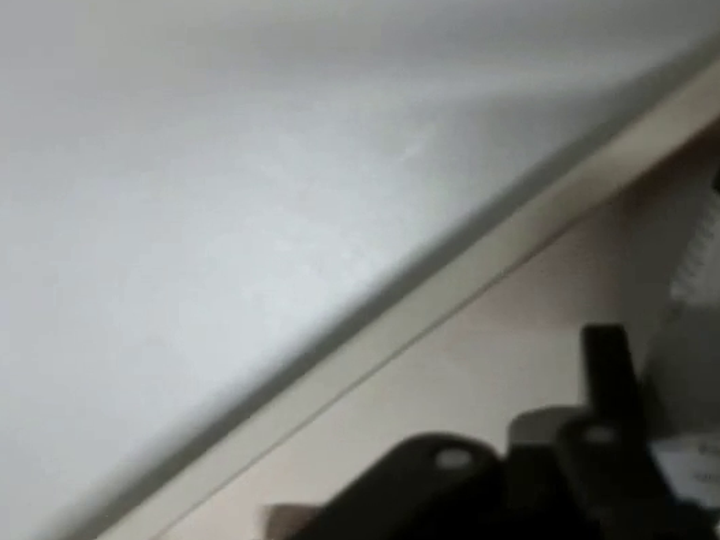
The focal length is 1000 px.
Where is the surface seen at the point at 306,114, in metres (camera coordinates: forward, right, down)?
(0.187, -0.009, -0.028)

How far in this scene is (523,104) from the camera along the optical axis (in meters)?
0.176

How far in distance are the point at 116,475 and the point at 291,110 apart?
87 mm

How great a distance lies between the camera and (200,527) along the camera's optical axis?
0.715 feet

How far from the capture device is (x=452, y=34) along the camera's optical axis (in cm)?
17.6

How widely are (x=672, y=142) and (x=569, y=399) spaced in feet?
0.188

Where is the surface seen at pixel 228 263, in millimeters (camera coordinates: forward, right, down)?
(199, -24, -1)

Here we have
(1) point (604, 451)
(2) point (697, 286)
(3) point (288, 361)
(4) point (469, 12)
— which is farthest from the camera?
(3) point (288, 361)

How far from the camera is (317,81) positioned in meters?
0.184

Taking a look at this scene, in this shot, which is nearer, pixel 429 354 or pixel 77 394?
pixel 429 354

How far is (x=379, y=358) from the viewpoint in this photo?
185 mm

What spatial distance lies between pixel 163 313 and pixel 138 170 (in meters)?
0.028

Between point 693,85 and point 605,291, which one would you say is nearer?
point 693,85

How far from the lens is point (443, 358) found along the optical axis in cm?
19.2

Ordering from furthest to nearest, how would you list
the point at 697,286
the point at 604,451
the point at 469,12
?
the point at 469,12 > the point at 697,286 > the point at 604,451

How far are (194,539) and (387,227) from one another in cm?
8.1

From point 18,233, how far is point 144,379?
0.120ft

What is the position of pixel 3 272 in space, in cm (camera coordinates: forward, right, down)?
(21.1, -6.8, 0.1)

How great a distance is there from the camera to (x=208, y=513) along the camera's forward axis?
21.6 centimetres

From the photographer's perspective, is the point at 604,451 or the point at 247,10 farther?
the point at 247,10

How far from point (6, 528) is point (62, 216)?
7.3cm

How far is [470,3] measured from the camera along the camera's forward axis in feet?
0.569

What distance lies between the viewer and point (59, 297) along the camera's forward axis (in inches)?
8.28
